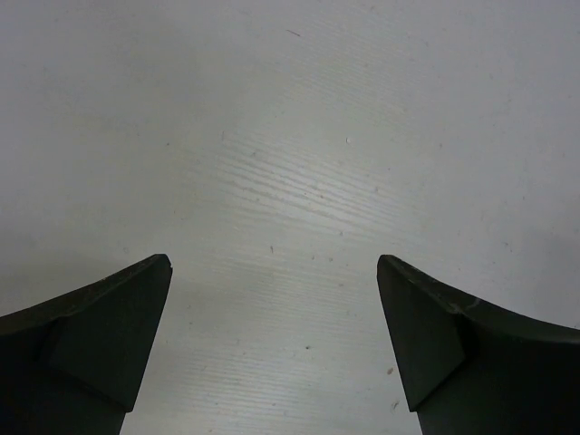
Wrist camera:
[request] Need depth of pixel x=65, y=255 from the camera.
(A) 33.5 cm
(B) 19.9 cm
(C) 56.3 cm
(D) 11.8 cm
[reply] B
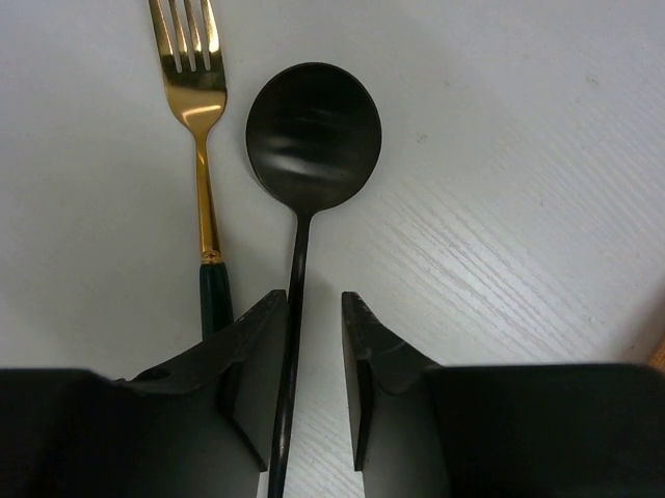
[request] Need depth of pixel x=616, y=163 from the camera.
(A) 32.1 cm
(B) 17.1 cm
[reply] B
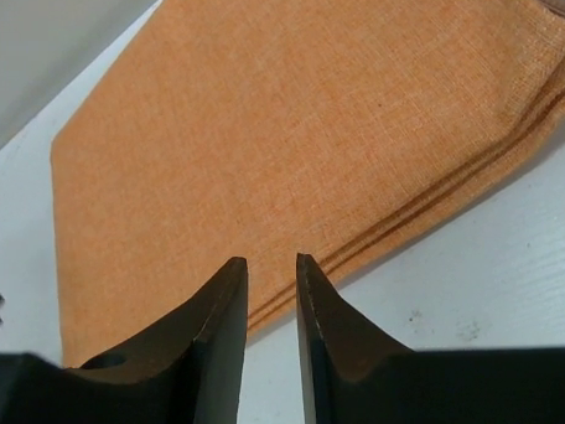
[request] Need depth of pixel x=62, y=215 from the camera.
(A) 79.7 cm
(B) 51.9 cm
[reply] B
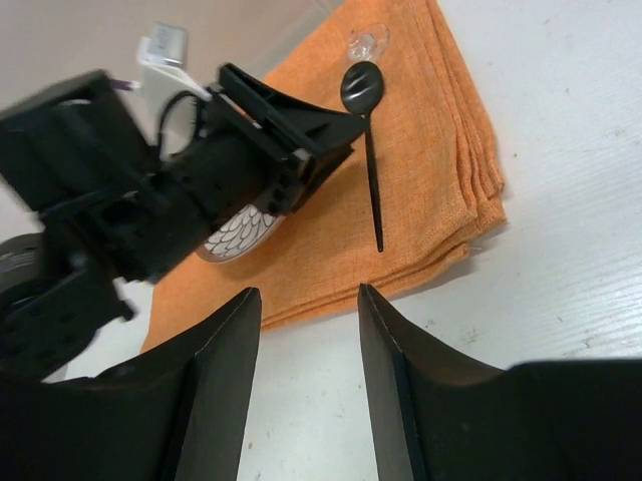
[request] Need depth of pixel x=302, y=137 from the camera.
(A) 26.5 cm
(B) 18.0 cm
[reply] A
